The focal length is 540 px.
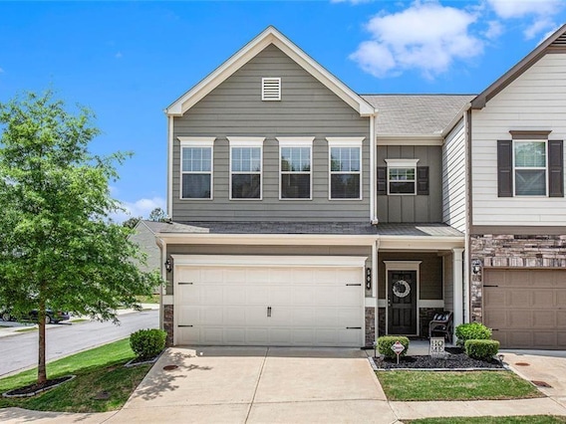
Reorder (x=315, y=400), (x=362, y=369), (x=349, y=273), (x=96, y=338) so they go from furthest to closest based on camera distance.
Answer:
(x=96, y=338), (x=349, y=273), (x=362, y=369), (x=315, y=400)

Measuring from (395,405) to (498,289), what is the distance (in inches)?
227

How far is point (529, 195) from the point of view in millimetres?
14018

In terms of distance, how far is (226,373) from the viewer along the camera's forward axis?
11.8m

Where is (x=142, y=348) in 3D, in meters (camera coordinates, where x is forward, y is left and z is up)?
(13.12, 3.35, -3.28)

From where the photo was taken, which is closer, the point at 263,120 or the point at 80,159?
the point at 80,159

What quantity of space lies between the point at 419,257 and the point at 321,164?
4.36 m

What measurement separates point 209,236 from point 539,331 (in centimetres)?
884

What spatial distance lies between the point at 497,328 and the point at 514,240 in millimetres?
2327

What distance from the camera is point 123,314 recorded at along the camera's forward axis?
33505mm

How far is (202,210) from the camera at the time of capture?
15.3 meters

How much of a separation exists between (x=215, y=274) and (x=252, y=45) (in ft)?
21.0

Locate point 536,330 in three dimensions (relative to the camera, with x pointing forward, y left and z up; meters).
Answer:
(13.86, -6.52, -3.06)

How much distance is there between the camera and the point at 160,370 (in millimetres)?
12164

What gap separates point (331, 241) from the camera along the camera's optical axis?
46.5 ft

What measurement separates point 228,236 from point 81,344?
9.14 m

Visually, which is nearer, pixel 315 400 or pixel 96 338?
pixel 315 400

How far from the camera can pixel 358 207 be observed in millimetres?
15044

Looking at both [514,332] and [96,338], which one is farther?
[96,338]

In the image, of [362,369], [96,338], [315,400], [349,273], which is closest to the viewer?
[315,400]

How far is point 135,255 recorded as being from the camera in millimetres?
12932

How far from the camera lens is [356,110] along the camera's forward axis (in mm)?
15146

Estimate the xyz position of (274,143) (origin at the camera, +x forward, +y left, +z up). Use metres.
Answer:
(15.29, 0.24, 1.92)
